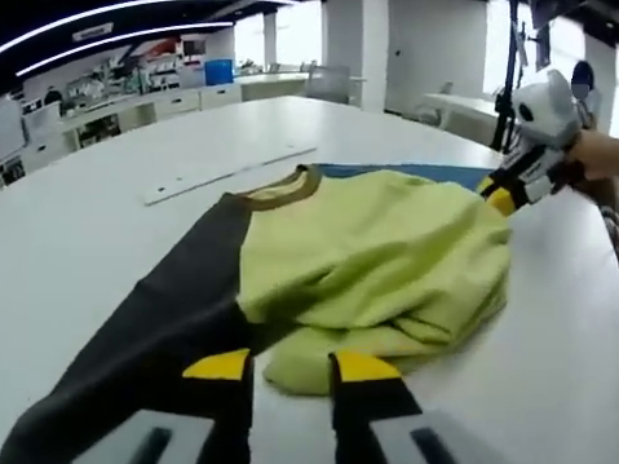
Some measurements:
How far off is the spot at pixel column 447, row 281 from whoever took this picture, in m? 0.148 m
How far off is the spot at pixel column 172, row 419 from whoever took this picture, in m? 0.057 m
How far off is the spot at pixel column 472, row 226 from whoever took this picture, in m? 0.202 m
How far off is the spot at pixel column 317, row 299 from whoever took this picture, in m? 0.166 m
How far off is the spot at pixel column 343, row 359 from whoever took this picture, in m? 0.106 m
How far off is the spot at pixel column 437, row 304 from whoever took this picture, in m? 0.141 m
